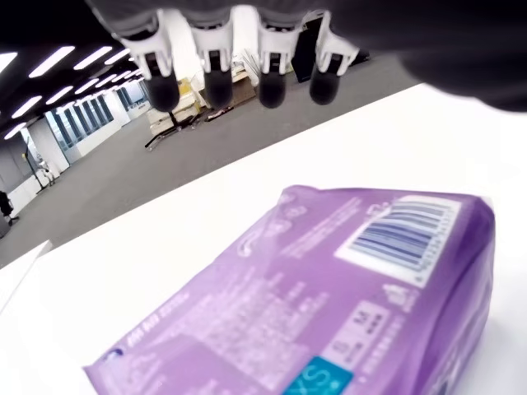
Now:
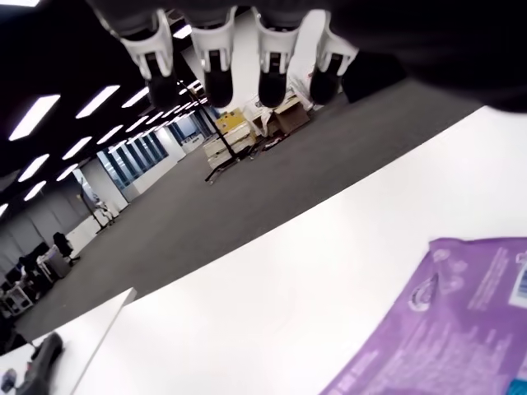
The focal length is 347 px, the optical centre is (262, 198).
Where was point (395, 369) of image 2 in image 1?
[196, 315]
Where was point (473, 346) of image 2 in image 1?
[270, 297]
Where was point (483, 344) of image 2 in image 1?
[284, 298]
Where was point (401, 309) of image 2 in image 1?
[229, 255]
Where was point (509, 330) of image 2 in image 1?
[324, 287]
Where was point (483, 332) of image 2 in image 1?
[289, 284]
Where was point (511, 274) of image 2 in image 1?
[353, 225]
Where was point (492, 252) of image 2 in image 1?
[343, 201]
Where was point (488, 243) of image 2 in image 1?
[342, 192]
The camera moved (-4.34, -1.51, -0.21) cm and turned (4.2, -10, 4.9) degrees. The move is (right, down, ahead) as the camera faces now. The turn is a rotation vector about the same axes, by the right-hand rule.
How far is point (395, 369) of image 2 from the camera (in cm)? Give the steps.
Match in image 1: (196, 315)
Lens distortion: too large to triangulate
Estimated depth ≈ 9.5 cm
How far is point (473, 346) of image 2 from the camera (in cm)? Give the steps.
Match in image 1: (270, 297)
Lens distortion: too large to triangulate
Estimated depth ≈ 7.5 cm
